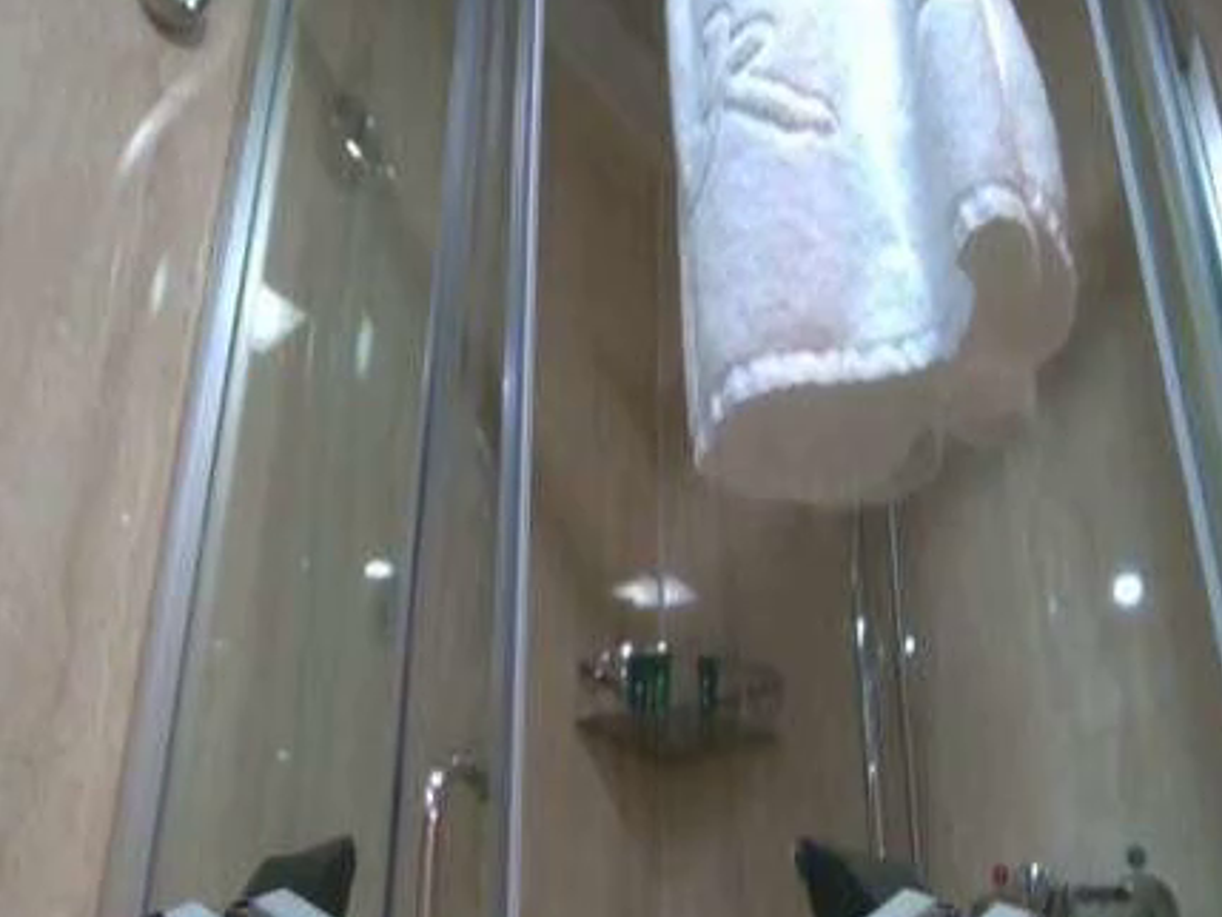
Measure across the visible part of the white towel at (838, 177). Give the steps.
Actual size ≈ 20.1 cm
Opposite edges: (682, 186), (1058, 165)
Apparent size = √((1058 - 682)² + (186 - 165)²) = 377 px
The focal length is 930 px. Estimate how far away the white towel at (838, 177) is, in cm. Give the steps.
Depth = focal length · actual size / apparent size = 930 · 20.1 / 377 = 49.6 cm
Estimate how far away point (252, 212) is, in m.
1.058
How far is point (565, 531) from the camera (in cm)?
141.6
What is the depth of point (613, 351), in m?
1.601
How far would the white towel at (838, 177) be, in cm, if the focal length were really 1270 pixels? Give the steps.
Depth = focal length · actual size / apparent size = 1270 · 20.1 / 377 = 67.7 cm
